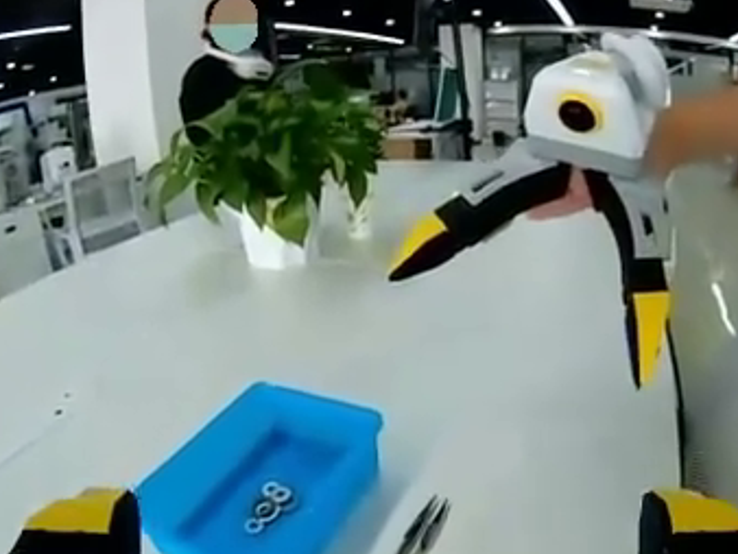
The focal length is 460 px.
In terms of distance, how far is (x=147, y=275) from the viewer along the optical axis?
31.94 inches

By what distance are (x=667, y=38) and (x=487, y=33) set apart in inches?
91.88

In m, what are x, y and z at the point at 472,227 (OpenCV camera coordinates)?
(0.065, -0.031, 0.283)

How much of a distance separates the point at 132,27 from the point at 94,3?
699mm

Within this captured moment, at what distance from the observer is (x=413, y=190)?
4.239 feet

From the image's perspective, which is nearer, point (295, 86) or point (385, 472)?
point (385, 472)

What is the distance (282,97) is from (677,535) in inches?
29.11

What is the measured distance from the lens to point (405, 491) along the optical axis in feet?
1.037

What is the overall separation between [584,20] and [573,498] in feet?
20.029

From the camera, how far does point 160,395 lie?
45.0cm

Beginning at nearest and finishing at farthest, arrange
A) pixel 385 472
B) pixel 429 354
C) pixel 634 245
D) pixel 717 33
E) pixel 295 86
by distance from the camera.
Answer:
1. pixel 634 245
2. pixel 385 472
3. pixel 429 354
4. pixel 295 86
5. pixel 717 33

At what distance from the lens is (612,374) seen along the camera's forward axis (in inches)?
16.50

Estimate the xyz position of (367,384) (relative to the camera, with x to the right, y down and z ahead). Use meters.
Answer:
(-0.001, 0.107, 0.451)

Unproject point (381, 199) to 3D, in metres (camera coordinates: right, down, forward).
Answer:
(0.032, -0.208, 1.227)

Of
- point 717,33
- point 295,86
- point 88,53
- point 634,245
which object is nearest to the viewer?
point 634,245

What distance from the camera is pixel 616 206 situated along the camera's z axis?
0.802ft

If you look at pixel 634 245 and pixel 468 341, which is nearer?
pixel 634 245

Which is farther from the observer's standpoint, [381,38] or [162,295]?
[381,38]

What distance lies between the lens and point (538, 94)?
0.789 feet

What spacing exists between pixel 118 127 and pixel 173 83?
23.31 inches

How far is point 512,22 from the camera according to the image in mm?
4906

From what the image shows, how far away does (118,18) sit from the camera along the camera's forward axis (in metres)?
2.720

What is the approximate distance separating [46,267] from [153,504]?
2.519m
